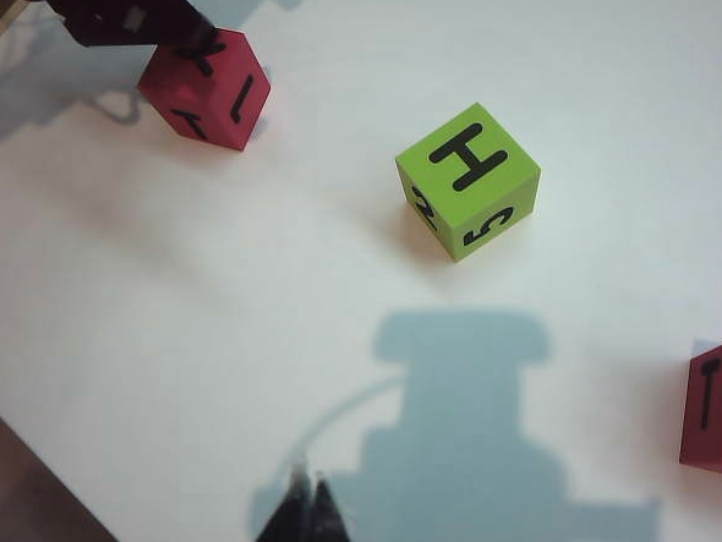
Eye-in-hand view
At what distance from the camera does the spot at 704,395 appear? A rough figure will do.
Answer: The distance from the camera to the spot at 704,395 is 10 inches.
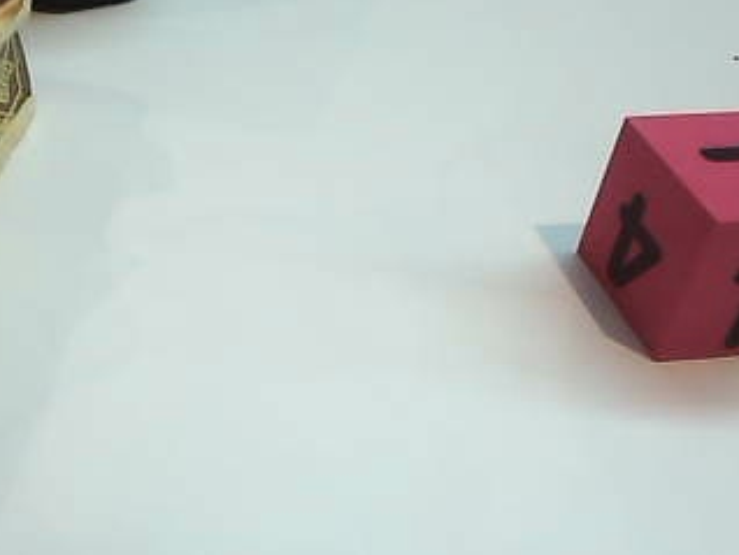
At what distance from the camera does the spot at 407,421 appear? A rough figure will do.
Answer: The distance from the camera to the spot at 407,421 is 11 inches.
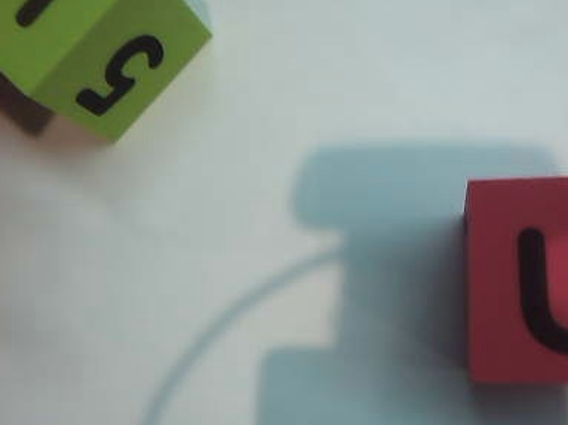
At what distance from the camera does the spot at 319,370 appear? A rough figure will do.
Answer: The distance from the camera to the spot at 319,370 is 8 inches.
